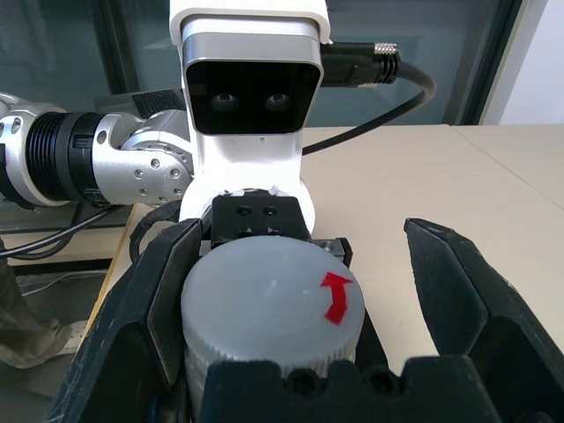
1. Report the depth value at the point at (299, 267). Report lengths in millimeters. Digits only.
105
2. Report the depth value at the cap near (265, 308). Report lengths in millimeters. Digits only.
93
3. Report the depth value at the point at (57, 270). Report lengths in millimeters. Digits only.
1157
4. Report the depth value at the point at (75, 151). Report lengths in millimeters. Digits only.
209
5. Report the depth value at the point at (330, 347). Report lengths in millimeters. Digits only.
85
